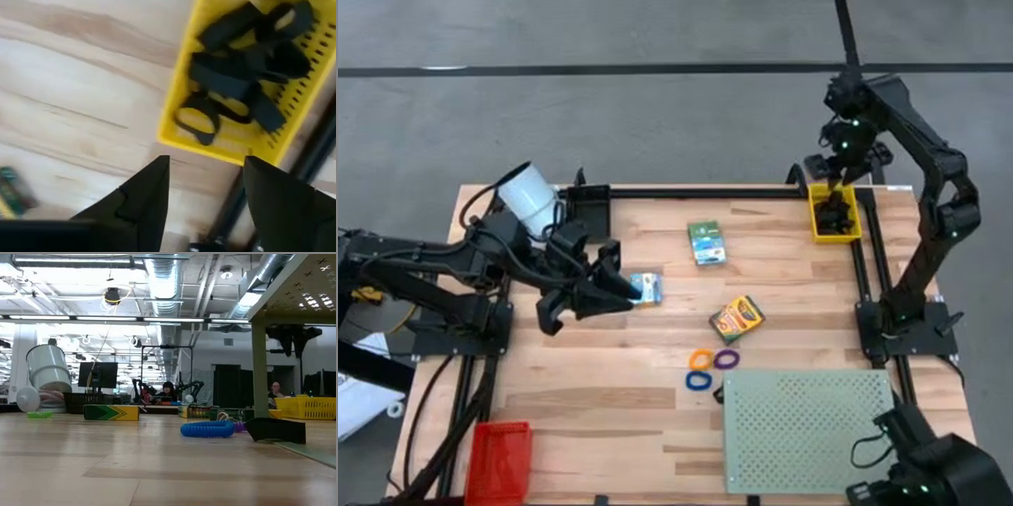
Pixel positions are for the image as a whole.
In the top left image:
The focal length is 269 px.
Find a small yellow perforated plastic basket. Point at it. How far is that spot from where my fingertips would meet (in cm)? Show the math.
Where the fingertips would meet: at (207, 165), depth ~ 10.9 cm
Small yellow perforated plastic basket: at (314, 61), depth ~ 21.9 cm
Ahead = object depth - fingertip depth = 21.9 - 10.9 = 11.0 cm
Right of the fingertips ~ 9.8 cm
Down from the fingertips ~ -6.6 cm
Total distance = sqrt(ahead**2 + right**2 + down**2) = sqrt(11.0**2 + 9.8**2 + (-6.6)**2) = 16.1 cm
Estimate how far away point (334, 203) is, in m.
0.07
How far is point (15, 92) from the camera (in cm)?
29.2
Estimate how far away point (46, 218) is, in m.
0.37
